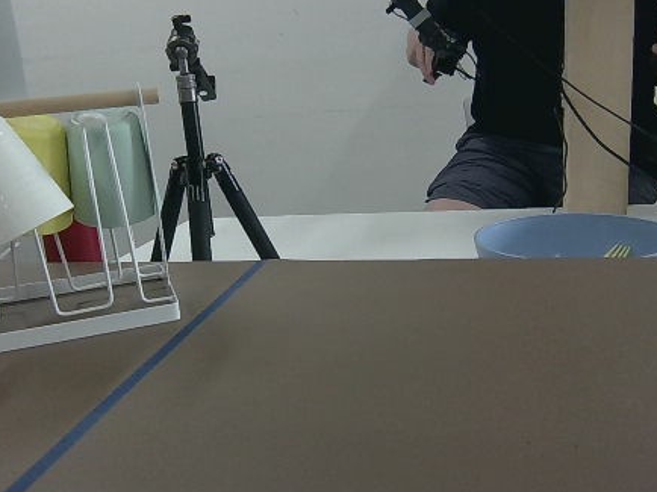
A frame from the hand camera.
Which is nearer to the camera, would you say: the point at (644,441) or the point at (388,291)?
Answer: the point at (644,441)
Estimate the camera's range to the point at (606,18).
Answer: 43.9 in
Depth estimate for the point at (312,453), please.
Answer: 13.5 in
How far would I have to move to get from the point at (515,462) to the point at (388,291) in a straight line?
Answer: 10.2 in
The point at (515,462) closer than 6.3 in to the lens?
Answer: no
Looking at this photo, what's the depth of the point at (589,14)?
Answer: 44.1 in
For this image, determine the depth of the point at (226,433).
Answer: 14.5 in
